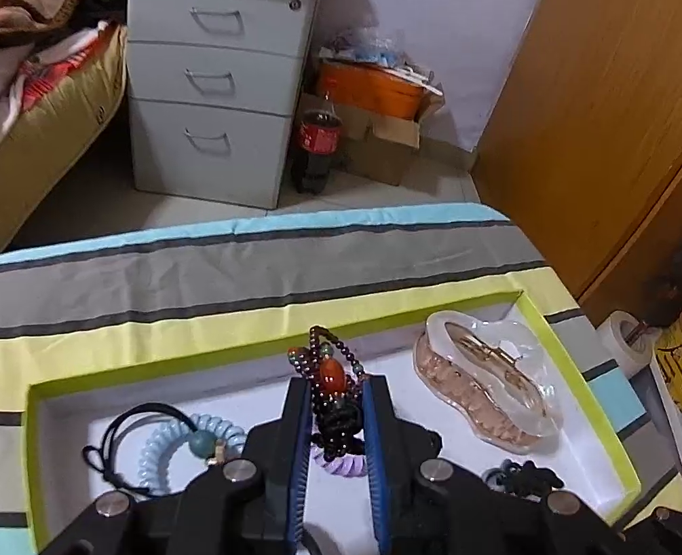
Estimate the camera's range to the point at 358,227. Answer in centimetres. I'd say 29.5 cm.
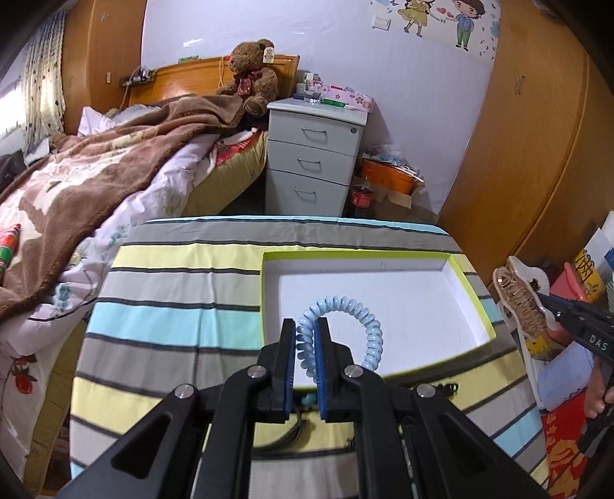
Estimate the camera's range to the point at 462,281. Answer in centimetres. I'd say 28.3 cm.
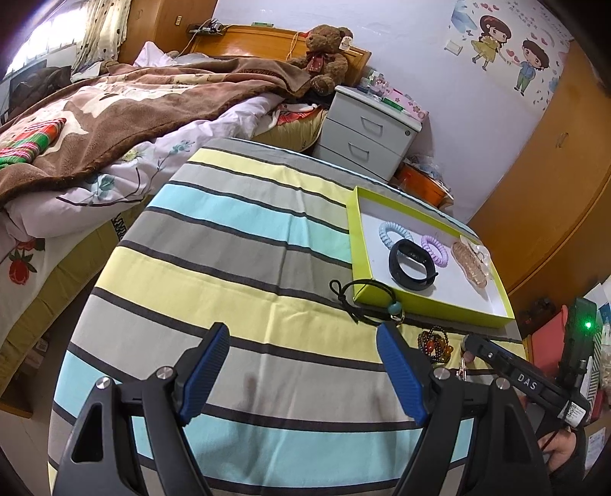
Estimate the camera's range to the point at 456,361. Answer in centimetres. I'd say 19.9 cm.
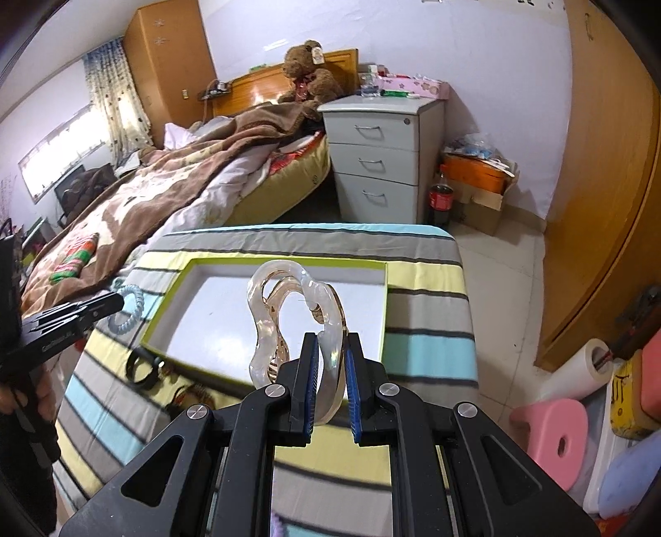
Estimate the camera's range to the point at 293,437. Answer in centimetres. I'd say 6.1 cm.
